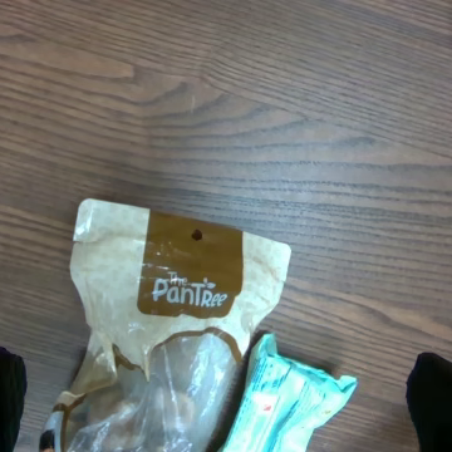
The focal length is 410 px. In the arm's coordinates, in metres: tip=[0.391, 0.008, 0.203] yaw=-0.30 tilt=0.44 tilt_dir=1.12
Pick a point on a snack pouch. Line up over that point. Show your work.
Snack pouch: at (178, 276)
Where the gripper would land: (191, 276)
Offset right in the picture ≈ -0.009 m
Offset up in the picture ≈ 0.001 m
Picture right, in the arm's axes = (cos(yaw), sin(yaw)) = (cos(-0.30), sin(-0.30)) = (0.955, -0.296)
Picture up, in the arm's axes = (-sin(yaw), cos(yaw)) = (0.296, 0.955)
Move = offset right · picture right + offset up · picture up = -0.009 · (0.955, -0.296) + 0.001 · (0.296, 0.955) = (-0.008, 0.004) m
New position = tip + move = (0.391, 0.008) + (-0.008, 0.004) = (0.383, 0.012) m
Length of the move = √((-0.008)² + 0.004²) = 0.009 m
Lined up to begin with (within 0.02 m)? 0.009 < 0.02, so yes
